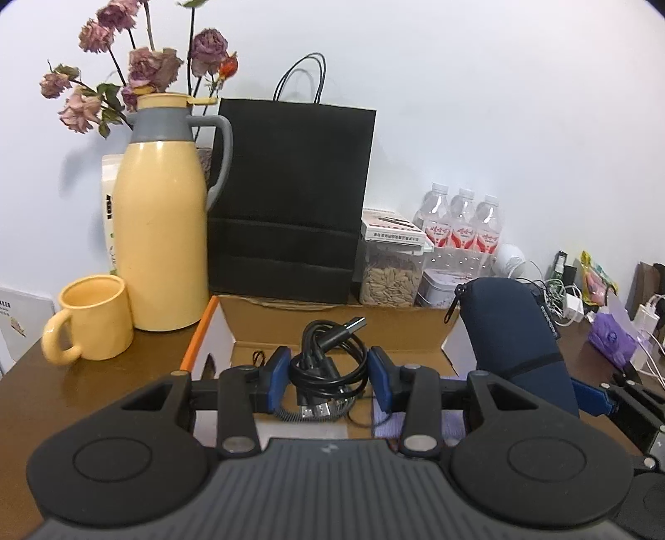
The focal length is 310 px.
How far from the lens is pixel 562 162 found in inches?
22.30

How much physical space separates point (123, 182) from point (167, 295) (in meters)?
0.156

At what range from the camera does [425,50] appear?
47.5 cm

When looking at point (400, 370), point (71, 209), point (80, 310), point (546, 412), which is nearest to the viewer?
point (546, 412)

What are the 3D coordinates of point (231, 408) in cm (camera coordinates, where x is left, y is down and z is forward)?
(2.6, 3.5, 7.4)

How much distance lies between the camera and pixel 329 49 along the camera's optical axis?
47.1 centimetres

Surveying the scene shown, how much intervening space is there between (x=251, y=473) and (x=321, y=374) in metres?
0.087

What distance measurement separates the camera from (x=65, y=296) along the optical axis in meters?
0.282

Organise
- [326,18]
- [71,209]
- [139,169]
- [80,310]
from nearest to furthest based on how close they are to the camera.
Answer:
[80,310], [139,169], [326,18], [71,209]

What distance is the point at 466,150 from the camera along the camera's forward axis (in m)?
0.558

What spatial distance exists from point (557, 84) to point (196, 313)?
90.8cm

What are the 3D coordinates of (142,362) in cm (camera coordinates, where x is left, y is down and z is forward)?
(22.5, 10.1, 31.2)

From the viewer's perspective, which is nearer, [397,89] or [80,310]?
[80,310]

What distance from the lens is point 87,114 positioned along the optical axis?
296 mm

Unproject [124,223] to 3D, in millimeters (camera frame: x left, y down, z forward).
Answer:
(254, -67, 318)

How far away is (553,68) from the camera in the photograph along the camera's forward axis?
1.553 feet

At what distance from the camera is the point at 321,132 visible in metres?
0.439

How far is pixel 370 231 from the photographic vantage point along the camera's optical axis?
452 mm

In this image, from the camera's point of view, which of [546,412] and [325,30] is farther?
[325,30]

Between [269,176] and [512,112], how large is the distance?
0.539m

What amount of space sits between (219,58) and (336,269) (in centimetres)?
37.7

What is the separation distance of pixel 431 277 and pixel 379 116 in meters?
0.318

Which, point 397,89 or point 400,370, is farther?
point 397,89
